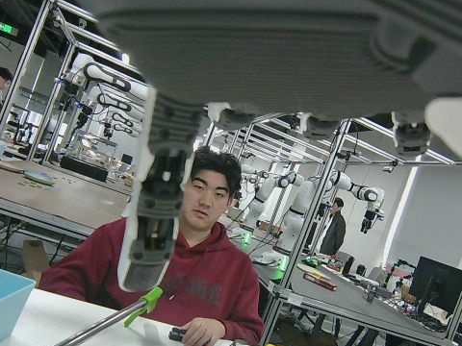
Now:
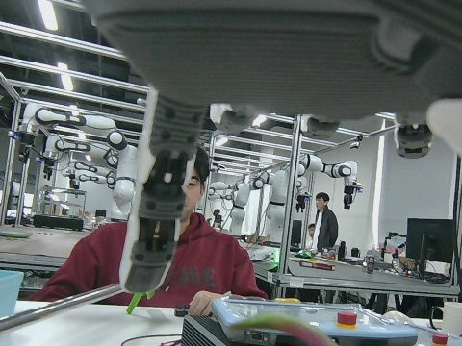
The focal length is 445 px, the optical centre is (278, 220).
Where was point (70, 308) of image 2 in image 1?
out of view
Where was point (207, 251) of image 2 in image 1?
[220, 266]
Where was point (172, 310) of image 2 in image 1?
[168, 329]
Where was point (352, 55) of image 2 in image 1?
on the gripper
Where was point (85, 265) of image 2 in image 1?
[100, 256]
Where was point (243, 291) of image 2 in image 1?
[241, 316]
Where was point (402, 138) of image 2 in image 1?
on the gripper
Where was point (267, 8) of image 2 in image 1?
on the gripper
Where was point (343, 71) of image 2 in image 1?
on the gripper
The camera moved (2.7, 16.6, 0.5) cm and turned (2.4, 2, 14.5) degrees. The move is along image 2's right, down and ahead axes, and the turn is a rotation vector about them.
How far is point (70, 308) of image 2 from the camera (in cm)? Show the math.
Match in image 1: out of view, so can't triangulate
Estimated depth: about 62.7 cm
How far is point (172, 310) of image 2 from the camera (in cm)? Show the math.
Match in image 1: (168, 329)
Lens distortion: small
With the camera's turn undone = (168, 329) rotated by (-2.4, -2, -14.5) degrees = (184, 376)
Disparity in y = 376 - 310 = 66 px
Pixels from centre = 376 - 220 = 156 px
Depth = (focal length * move down - pixels from centre * move ahead) / disparity = (445 * 16.6 - 156 * 0.5) / 66 = (7387 - 78) / 66 = 7309 / 66 = 110.7 cm
